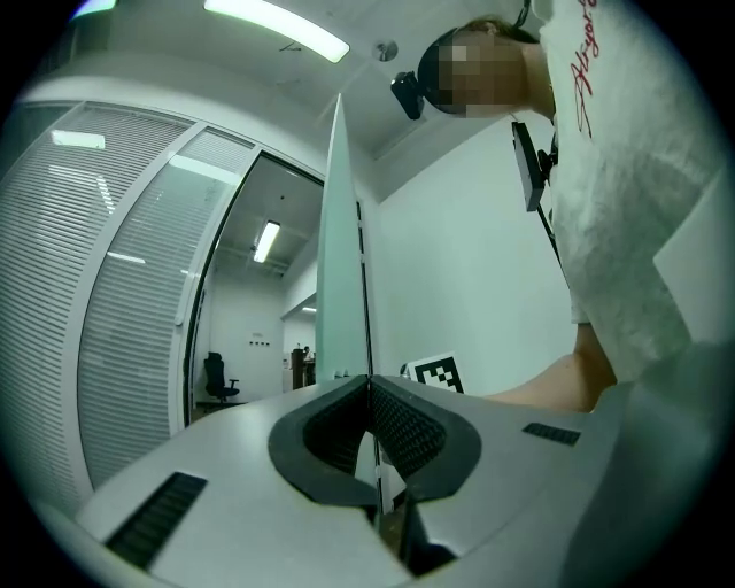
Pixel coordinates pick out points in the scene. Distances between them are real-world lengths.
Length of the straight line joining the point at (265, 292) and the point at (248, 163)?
354.2 cm.
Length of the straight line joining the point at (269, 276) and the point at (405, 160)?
378.2 cm.
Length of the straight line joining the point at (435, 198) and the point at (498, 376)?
118.0 cm.
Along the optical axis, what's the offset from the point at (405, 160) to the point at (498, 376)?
-104.8 cm.
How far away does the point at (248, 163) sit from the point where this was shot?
73.7 cm.
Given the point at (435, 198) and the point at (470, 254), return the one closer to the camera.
The point at (470, 254).
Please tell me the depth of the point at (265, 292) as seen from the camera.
375.9 cm.
